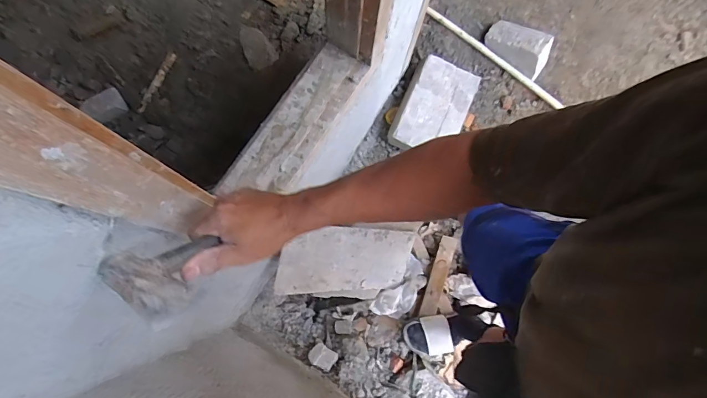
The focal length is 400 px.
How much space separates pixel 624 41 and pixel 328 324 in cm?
143.0

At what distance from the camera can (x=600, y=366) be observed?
28.6 cm

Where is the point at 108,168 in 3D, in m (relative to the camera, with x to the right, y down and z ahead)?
(-0.168, -0.021, 0.275)

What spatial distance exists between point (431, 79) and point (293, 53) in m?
0.451

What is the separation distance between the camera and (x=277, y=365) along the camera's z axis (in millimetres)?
992

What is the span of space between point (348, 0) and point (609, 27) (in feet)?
4.110

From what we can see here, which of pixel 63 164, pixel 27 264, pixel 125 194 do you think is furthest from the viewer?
pixel 125 194

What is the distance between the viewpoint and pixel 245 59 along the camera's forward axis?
1.294 metres

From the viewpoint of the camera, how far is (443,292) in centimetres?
124.6

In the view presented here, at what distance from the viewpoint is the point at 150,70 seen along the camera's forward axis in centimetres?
128.3

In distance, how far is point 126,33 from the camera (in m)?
1.314

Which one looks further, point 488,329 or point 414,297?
point 414,297

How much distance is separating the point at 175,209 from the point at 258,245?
89mm

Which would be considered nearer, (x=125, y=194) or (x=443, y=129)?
(x=125, y=194)

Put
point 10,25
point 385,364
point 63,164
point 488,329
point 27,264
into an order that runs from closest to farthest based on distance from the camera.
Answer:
1. point 63,164
2. point 27,264
3. point 488,329
4. point 385,364
5. point 10,25

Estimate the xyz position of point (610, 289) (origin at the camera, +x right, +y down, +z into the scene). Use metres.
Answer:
(0.171, 0.060, 0.267)

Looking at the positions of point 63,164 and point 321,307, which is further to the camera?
point 321,307

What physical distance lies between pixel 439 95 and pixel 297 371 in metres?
0.887

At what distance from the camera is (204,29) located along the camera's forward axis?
4.330 feet

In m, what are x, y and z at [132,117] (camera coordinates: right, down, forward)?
(-0.685, -0.253, 1.242)

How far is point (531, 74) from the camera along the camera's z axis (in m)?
1.312

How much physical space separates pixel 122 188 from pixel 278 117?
481 millimetres

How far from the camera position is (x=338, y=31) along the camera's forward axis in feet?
2.424
